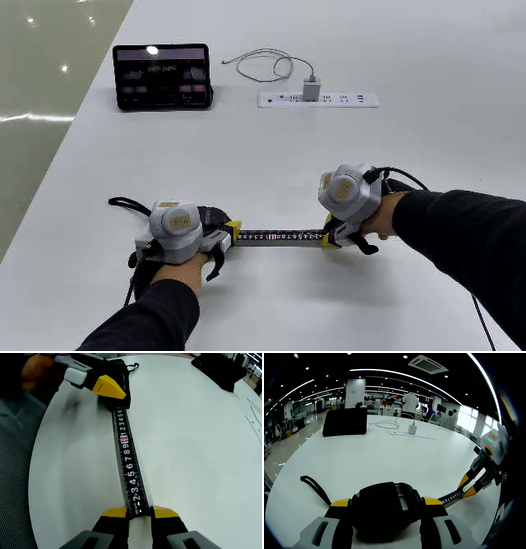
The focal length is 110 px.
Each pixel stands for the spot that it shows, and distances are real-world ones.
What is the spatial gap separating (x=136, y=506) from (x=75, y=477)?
9.5 centimetres

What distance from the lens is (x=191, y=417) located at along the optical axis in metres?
0.180

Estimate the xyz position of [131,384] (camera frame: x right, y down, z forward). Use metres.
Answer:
(0.000, -0.163, 0.237)

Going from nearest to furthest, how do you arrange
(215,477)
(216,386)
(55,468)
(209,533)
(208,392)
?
1. (209,533)
2. (215,477)
3. (55,468)
4. (208,392)
5. (216,386)

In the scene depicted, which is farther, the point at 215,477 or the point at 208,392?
the point at 208,392

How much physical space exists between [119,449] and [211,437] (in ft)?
0.525

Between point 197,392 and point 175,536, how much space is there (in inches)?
12.00

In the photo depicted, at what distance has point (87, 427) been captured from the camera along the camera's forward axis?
0.183 m

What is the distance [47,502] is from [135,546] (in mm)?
149

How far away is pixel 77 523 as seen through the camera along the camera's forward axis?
0.115m

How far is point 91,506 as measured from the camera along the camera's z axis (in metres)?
0.125

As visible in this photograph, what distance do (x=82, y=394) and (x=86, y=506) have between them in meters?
0.254

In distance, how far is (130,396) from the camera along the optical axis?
17.5 centimetres

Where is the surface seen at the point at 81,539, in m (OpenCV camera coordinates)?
(-0.032, 0.053, 0.046)

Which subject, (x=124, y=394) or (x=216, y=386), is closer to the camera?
(x=124, y=394)

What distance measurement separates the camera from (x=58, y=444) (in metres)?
0.173

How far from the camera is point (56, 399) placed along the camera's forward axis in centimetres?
24.8

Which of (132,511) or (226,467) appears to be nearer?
(132,511)

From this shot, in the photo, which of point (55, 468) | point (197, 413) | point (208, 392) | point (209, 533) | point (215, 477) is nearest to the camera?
point (209, 533)

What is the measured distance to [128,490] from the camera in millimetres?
119

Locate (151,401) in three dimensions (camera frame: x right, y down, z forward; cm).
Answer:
(4.0, -9.8, 20.1)

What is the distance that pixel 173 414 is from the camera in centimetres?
18.3

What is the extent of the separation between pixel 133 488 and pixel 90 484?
6.0 cm
